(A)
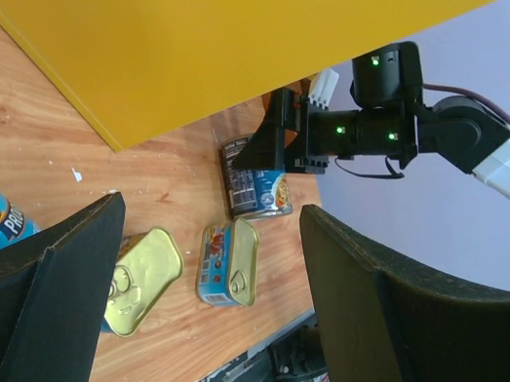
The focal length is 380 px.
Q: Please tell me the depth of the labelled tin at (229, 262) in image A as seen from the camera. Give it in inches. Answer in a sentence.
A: The camera is 17.1 inches from the labelled tin at (229, 262) in image A.
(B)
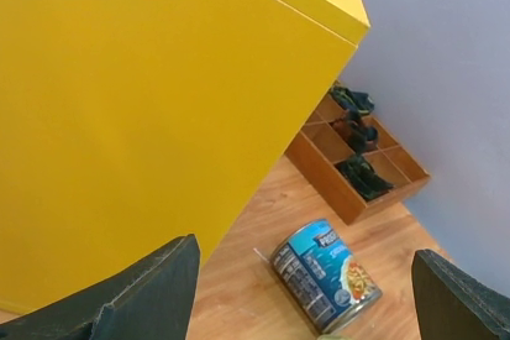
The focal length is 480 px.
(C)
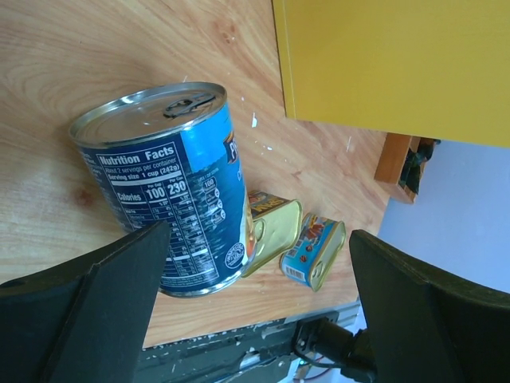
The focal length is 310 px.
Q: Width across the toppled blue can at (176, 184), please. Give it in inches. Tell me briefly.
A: The toppled blue can at (176, 184): about 2.9 inches.
